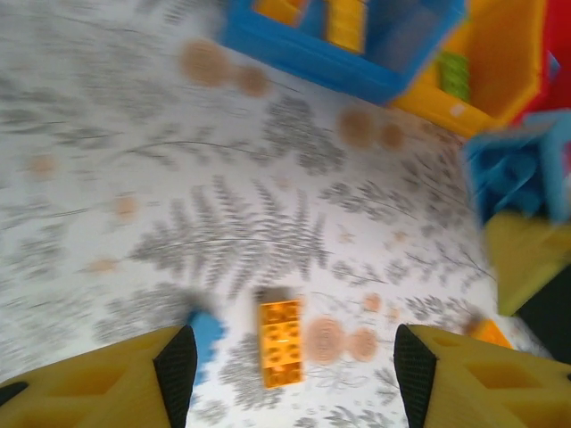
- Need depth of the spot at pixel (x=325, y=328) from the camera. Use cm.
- about 29.9 cm
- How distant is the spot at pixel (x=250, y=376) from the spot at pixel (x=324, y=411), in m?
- about 0.075 m
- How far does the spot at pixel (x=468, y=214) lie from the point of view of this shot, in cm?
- about 37.6 cm
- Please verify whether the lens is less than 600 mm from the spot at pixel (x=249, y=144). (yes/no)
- yes
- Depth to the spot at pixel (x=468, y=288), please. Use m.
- about 0.366 m
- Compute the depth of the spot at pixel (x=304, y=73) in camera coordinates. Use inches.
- about 11.1 in
